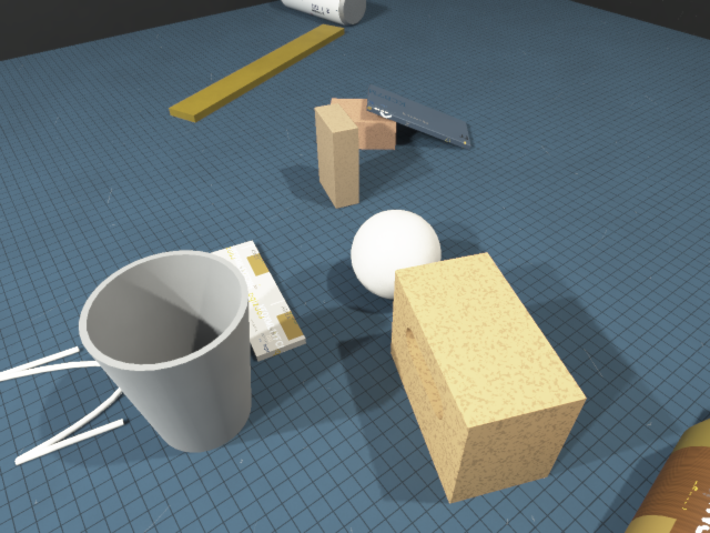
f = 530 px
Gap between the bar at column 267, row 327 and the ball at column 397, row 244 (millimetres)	47
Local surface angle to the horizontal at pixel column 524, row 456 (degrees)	90
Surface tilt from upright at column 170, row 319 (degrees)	8
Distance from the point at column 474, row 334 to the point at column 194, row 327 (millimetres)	145
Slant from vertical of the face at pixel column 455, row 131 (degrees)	69
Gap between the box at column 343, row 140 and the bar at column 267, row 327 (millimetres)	74
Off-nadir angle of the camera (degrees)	48
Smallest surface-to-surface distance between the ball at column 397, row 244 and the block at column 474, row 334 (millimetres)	24
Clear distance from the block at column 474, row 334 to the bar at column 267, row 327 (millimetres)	51
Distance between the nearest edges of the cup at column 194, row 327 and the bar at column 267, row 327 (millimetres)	14
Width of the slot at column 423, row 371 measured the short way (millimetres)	17
